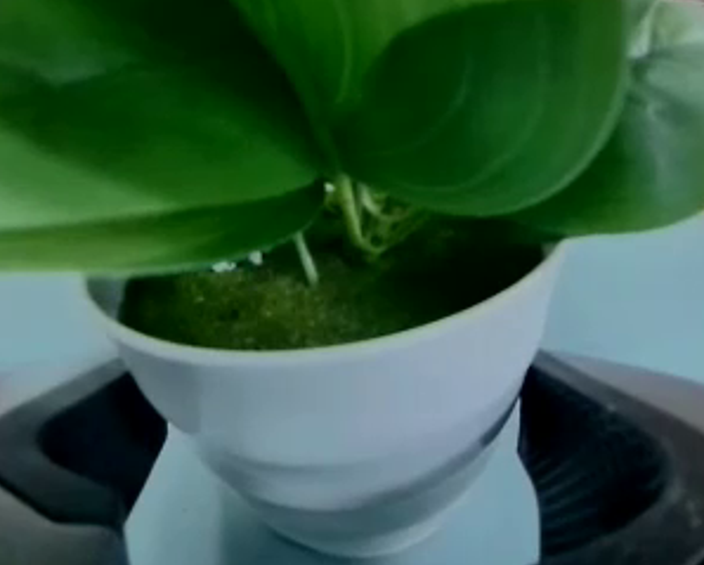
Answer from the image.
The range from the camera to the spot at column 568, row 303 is 18.8 centimetres.
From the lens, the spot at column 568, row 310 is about 18.3 centimetres away.
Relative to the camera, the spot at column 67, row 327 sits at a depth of 20.5 centimetres.
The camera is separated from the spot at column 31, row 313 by 21.5 centimetres.
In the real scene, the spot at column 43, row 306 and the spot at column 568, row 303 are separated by 35.2 centimetres, point to point.
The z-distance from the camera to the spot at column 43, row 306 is 22.5 centimetres.
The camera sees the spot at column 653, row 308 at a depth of 16.8 centimetres.
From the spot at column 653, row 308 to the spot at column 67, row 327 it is 35.3 centimetres.
